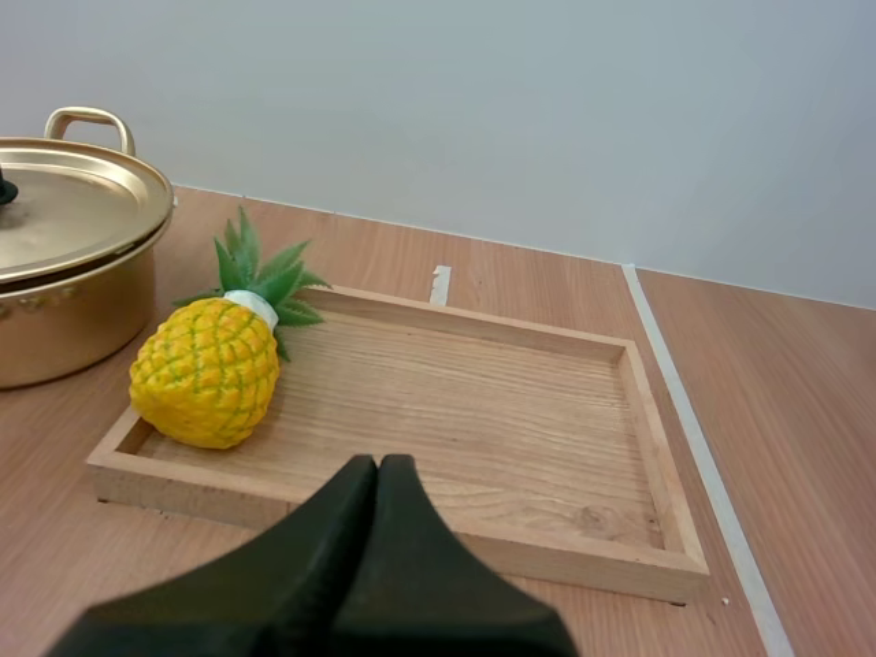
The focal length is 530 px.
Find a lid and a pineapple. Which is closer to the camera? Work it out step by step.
Lid: at (89, 199), depth ≈ 28.6 cm
Pineapple: at (205, 375), depth ≈ 21.1 cm
Compare the depths: 21.1 < 28.6
Closer: pineapple
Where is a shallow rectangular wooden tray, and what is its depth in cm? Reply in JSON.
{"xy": [527, 423], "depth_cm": 29.1}
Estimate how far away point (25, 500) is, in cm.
22.1
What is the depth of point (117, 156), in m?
0.32
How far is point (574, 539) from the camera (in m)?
0.22
